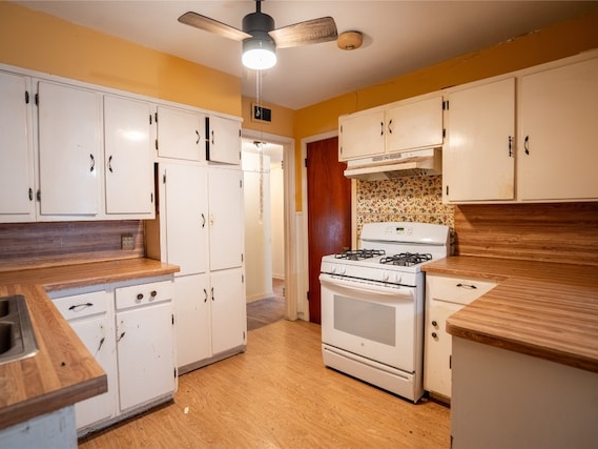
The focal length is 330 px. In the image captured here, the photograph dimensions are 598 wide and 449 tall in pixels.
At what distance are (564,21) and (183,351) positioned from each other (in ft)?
11.7

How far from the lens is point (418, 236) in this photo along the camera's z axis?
271 centimetres

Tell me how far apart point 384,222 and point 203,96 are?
1.95 m

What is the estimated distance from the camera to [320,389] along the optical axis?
7.93ft

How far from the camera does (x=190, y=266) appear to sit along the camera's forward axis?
259cm

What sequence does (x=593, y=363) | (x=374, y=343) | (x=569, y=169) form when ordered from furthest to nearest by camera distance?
(x=374, y=343), (x=569, y=169), (x=593, y=363)

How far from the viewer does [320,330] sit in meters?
3.60

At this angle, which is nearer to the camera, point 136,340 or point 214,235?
point 136,340

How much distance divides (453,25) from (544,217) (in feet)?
4.76

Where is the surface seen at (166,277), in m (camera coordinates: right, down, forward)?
(-0.90, 0.35, 2.20)

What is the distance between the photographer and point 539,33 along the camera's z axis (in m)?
2.27

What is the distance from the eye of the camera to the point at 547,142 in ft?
6.58

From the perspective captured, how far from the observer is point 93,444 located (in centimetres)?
185

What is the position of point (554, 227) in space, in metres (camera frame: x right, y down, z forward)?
(1.74, 0.02, 2.24)

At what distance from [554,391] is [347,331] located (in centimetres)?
163

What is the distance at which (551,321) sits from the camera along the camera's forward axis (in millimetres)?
1139

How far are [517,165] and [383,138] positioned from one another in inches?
38.9

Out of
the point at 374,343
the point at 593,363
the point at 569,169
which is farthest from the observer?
the point at 374,343

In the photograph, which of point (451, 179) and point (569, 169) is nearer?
point (569, 169)

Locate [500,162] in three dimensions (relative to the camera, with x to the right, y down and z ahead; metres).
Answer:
(1.34, -0.41, 2.18)

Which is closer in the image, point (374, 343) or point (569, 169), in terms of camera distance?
point (569, 169)

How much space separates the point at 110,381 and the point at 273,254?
463cm

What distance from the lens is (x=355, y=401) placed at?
2.26 meters
